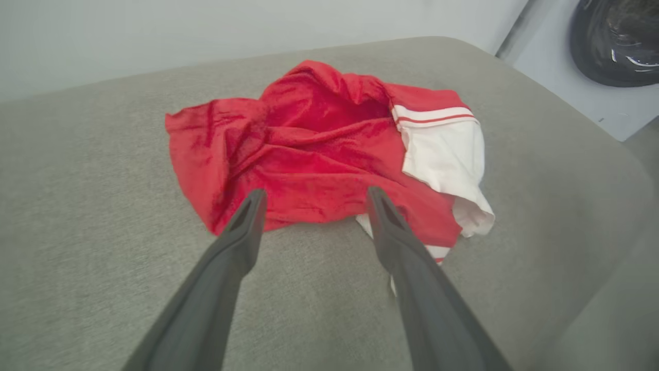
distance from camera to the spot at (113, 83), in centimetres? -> Around 33 centimetres.
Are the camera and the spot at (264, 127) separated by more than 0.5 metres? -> No.
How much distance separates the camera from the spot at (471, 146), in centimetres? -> It's about 22 centimetres away.
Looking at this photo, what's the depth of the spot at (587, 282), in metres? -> About 0.23 metres from the camera.
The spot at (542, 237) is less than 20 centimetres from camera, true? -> No.
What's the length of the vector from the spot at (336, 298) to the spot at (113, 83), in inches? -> I'd say 16 inches.
